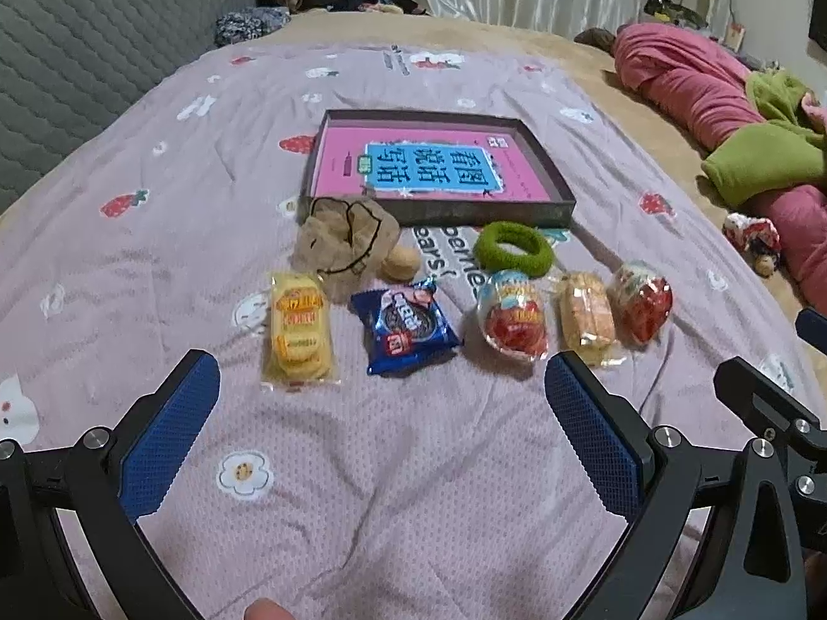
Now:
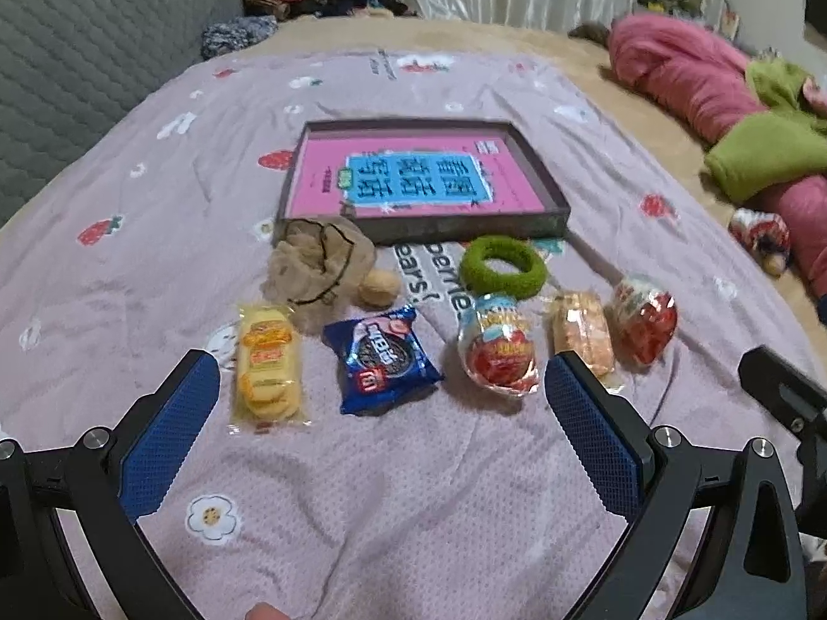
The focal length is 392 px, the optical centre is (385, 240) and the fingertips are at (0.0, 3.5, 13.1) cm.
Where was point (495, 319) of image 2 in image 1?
[511, 290]
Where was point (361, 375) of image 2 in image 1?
[388, 339]
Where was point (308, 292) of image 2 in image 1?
[336, 264]
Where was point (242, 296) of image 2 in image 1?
[271, 266]
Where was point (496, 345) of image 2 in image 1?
[513, 312]
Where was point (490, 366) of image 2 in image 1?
[507, 331]
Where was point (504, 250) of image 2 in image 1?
[515, 235]
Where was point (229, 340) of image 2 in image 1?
[259, 306]
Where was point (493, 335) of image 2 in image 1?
[509, 304]
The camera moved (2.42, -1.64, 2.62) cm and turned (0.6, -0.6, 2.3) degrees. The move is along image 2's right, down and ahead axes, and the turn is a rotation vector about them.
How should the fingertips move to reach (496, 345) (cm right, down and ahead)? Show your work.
In image 1: (513, 312)
Lens distortion: small
Corrected for the turn = (513, 312) rotated by (-0.6, 0.6, -2.3) degrees = (521, 311)
Parallax in y = 311 − 345 = -34 px
Pixels from centre = 311 − 240 = 71 px
Depth = (focal length × move down − pixels from centre × move ahead) ÷ parallax = (392 × (-1.64) − 71 × 2.62) ÷ (-34) = (-642.88 − 186.02) ÷ (-34) = -828.9 ÷ (-34) = 24.4 cm
Right of the camera ≈ 7.3 cm
Down from the camera ≈ 6.9 cm
From the fingertips = (right, down, depth) − fingertips = (7.3, 6.9, 24.4) − (0.0, 3.5, 13.1) = (7.3, 3.4, 11.3) cm
Is that point where the fingertips would close? no
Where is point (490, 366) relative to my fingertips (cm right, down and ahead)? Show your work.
In image 1: (507, 331)
Lens distortion: too large to triangulate
Depth ≈ 23.2 cm
Right of the camera ≈ 6.6 cm
Down from the camera ≈ 8.0 cm
From the fingertips = (right, down, depth) − fingertips = (6.6, 8.0, 23.2) − (0.0, 3.5, 13.1) = (6.6, 4.5, 10.1) cm
Is that point where the fingertips would close? no
